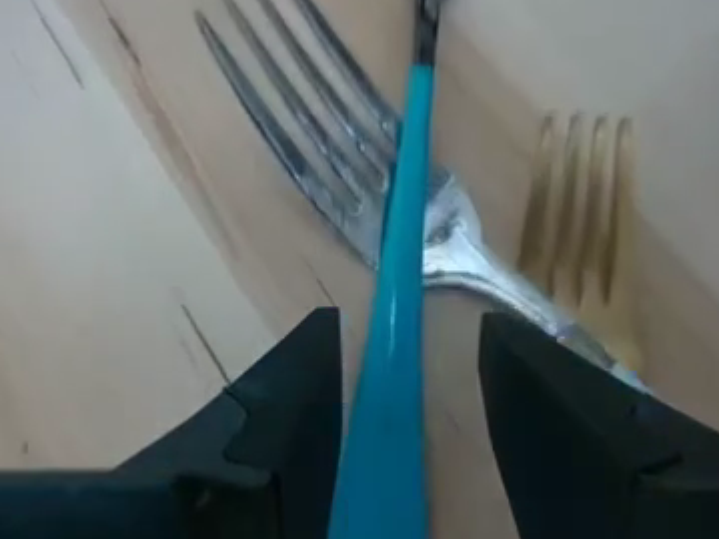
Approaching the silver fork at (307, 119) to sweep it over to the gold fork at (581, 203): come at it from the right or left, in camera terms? Left
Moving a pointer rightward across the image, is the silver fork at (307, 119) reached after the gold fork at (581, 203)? No
